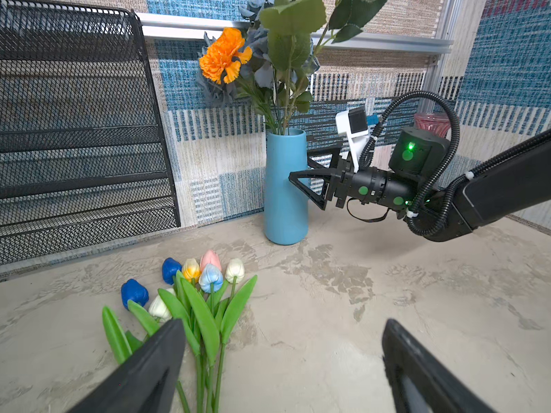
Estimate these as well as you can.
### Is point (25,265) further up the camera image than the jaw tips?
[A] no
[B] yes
B

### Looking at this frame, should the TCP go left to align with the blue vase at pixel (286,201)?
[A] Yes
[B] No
B

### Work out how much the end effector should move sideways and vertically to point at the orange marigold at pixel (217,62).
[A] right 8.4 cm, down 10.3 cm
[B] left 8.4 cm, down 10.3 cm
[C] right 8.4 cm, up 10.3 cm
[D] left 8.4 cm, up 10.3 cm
D

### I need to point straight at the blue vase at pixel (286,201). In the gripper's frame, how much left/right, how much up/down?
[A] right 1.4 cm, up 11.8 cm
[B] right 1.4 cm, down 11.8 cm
B

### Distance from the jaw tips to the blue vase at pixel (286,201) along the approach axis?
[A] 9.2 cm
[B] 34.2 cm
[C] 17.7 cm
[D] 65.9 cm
B

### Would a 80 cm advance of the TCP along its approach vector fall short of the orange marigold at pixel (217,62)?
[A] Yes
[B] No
B

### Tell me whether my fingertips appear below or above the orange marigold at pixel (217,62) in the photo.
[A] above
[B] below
B

